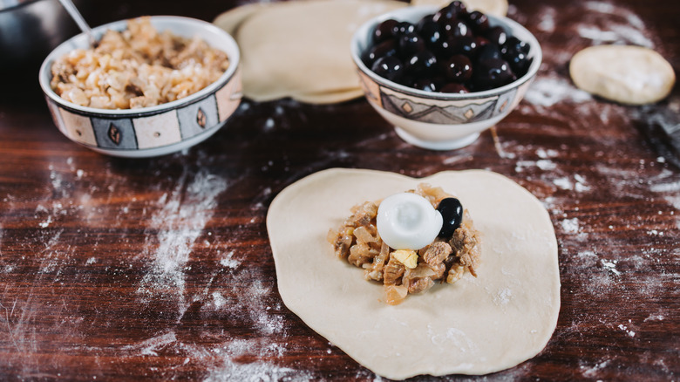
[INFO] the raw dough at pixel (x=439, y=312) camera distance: 0.408 metres
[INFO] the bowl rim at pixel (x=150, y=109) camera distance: 0.457 metres
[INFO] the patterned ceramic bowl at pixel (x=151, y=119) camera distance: 0.461 metres
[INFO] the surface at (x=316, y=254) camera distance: 0.441 metres
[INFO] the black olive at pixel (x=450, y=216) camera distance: 0.416 metres
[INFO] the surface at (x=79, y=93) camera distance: 0.465 metres
